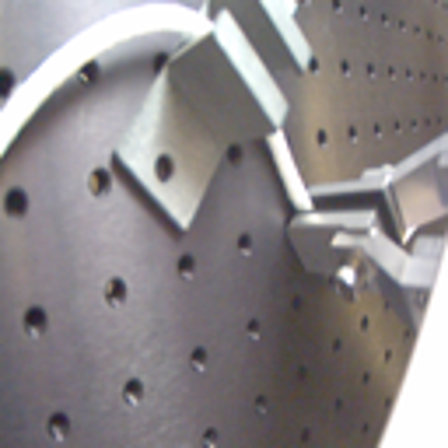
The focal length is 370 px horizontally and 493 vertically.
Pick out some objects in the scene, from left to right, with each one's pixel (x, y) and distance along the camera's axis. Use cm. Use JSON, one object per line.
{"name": "white curved tube", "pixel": [134, 22], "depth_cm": 9.1}
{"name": "silver metal bracket", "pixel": [215, 92], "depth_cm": 10.7}
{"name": "white curved tube", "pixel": [278, 145], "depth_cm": 13.6}

